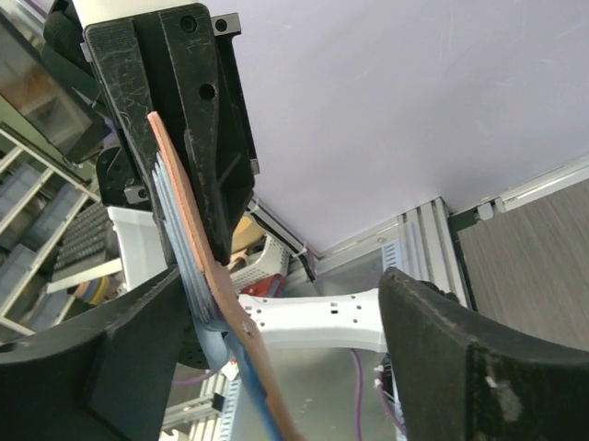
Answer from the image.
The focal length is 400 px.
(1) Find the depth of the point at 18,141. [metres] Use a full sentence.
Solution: The point at 18,141 is at a depth of 3.636 m.
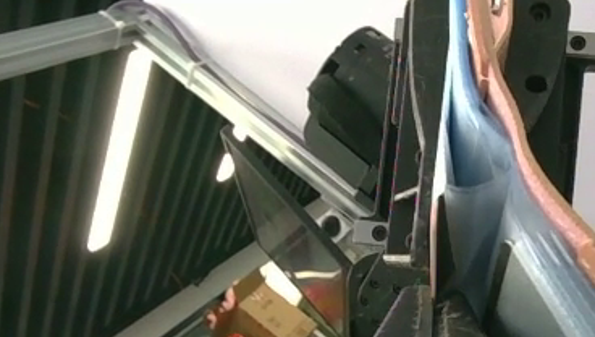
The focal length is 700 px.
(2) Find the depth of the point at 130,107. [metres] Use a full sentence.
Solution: The point at 130,107 is at a depth of 3.221 m.
